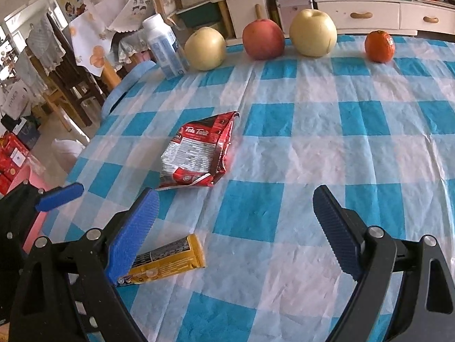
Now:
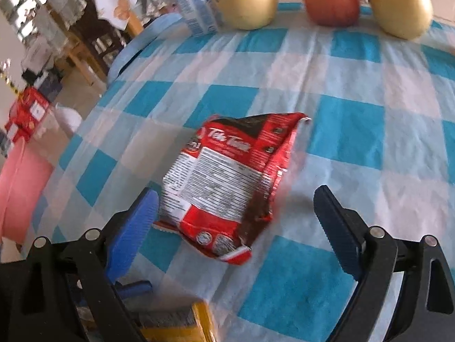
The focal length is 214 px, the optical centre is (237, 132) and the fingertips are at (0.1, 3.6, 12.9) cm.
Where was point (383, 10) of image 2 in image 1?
[297, 41]
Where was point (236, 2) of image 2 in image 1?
[197, 51]
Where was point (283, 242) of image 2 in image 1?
[234, 182]
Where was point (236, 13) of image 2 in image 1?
[197, 59]
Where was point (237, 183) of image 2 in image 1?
[203, 153]
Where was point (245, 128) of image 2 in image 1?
[205, 123]
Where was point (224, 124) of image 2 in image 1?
[193, 123]
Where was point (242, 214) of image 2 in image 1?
[208, 170]
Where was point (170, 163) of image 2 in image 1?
[164, 150]
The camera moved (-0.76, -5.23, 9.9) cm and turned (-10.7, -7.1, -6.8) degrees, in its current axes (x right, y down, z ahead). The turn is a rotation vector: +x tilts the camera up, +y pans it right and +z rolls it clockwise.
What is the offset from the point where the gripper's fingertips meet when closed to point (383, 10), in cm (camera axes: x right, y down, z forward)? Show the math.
In image 1: (297, 41)
Lens distortion: too large to triangulate
Depth by eye ≈ 16.3 cm
Right of the camera ≈ 15.8 cm
Down from the camera ≈ -13.2 cm
Offset = (right, down, depth) - fingertips = (15.8, -13.2, 16.3) - (0.1, 3.6, 12.9) = (15.7, -16.8, 3.4) cm
Between the fingers? no
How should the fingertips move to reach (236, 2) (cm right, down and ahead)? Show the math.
In image 1: (197, 51)
Lens distortion: too large to triangulate
Depth by eye ≈ 22.7 cm
Right of the camera ≈ -0.2 cm
Down from the camera ≈ -15.8 cm
Offset = (right, down, depth) - fingertips = (-0.2, -15.8, 22.7) - (0.1, 3.6, 12.9) = (-0.3, -19.4, 9.8) cm
Between the fingers? no
